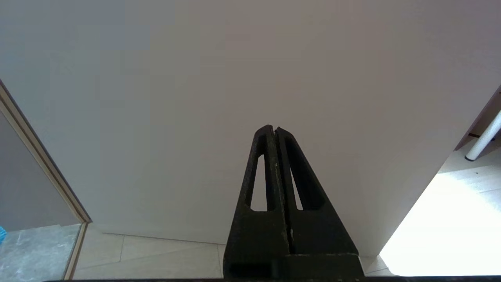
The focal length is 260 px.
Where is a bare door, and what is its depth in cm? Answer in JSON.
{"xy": [250, 78], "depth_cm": 45.8}
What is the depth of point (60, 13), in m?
0.409
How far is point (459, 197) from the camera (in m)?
1.063
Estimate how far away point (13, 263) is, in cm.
82.3
